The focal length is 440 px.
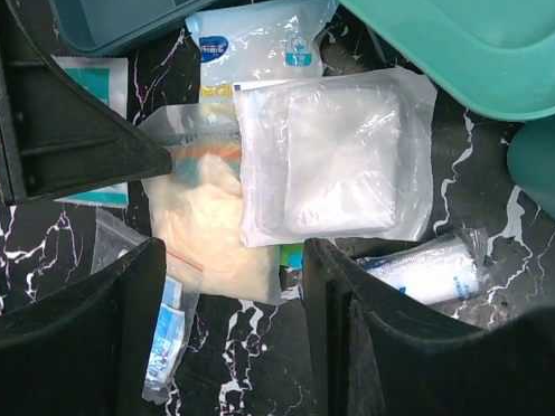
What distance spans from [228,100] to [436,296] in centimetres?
15.4

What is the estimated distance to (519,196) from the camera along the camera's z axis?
24.2 centimetres

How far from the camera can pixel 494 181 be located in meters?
0.244

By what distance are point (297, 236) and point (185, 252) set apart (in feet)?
0.229

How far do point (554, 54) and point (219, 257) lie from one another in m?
0.187

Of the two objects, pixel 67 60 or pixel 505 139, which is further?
pixel 67 60

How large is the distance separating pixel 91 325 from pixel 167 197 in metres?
0.194

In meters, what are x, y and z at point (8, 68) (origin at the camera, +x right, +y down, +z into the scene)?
(-0.118, -0.061, 0.184)

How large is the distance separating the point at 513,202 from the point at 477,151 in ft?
0.111

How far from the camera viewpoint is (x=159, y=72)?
282 mm

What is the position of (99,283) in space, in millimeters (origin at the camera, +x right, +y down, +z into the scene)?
(-40, 17, 97)

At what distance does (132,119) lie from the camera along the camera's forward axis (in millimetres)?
292

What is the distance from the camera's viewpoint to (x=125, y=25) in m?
0.280

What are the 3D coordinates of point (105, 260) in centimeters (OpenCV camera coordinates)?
(-11.7, 3.5, 29.4)

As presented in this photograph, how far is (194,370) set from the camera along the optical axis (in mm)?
310

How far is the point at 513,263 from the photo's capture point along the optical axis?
0.249 metres

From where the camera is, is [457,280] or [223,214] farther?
[223,214]

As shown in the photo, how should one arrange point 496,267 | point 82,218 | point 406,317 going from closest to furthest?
1. point 406,317
2. point 496,267
3. point 82,218

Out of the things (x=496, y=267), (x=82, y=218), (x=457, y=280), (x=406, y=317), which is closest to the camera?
(x=406, y=317)

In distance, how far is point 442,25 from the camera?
0.153 metres

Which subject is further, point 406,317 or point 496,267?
point 496,267

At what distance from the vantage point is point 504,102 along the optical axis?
14.2cm

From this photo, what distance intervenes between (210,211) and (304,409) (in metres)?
0.148
